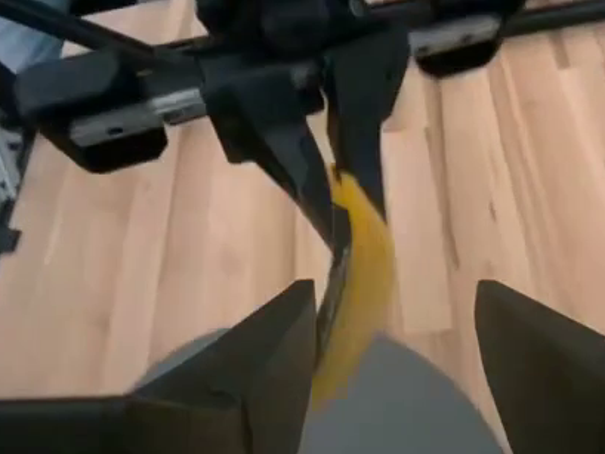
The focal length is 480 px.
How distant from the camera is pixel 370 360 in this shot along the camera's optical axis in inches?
15.38

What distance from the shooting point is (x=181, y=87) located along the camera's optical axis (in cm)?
17.6

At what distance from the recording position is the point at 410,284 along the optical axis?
410 mm

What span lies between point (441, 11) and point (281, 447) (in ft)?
0.520

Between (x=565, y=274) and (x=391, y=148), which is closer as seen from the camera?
(x=565, y=274)

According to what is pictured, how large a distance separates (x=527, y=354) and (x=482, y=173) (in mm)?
387

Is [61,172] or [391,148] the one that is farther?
[61,172]

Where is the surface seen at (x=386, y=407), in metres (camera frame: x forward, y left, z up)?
(0.371, -0.067, -0.141)

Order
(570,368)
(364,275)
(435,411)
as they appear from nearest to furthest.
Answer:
(570,368), (364,275), (435,411)

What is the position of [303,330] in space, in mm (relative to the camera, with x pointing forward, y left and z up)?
(85, 0, -18)

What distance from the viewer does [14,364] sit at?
19.24 inches

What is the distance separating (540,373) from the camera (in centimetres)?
7.4

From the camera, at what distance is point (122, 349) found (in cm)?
46.2

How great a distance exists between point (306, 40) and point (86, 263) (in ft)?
1.403

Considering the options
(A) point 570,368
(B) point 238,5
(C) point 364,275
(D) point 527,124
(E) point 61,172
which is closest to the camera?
(A) point 570,368

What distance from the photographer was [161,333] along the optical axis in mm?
458

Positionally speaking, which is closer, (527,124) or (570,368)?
(570,368)

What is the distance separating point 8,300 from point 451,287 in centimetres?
44.6

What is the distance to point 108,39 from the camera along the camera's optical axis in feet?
1.708

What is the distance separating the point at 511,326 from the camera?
8.4 cm

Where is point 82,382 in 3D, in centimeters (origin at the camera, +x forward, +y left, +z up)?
(46.0, 19.8, -14.1)

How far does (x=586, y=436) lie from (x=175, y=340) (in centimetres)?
42.4

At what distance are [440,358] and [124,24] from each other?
607mm
